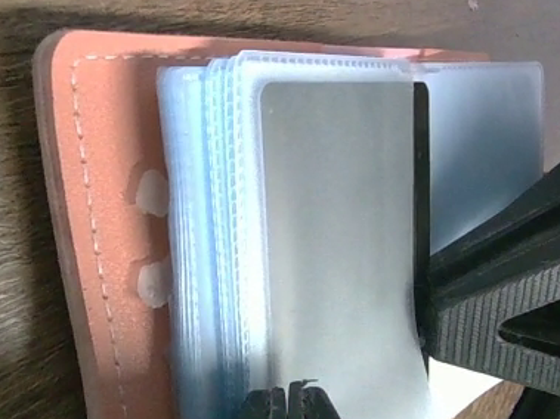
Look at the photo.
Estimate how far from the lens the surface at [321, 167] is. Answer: 10.3 centimeters
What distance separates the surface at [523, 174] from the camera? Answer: 17.6 centimeters
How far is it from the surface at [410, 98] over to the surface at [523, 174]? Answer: 6.9 centimeters
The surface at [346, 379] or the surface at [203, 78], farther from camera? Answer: the surface at [346, 379]
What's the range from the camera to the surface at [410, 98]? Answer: 12.6 centimeters
